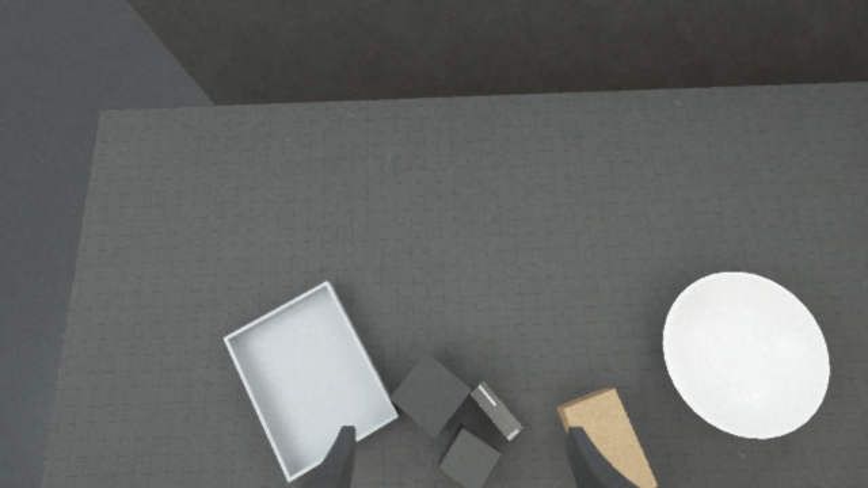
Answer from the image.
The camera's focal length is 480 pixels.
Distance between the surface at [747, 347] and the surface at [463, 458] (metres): 0.31
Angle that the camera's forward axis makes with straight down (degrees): 15
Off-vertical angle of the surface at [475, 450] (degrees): 90
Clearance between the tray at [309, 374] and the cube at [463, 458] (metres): 0.05
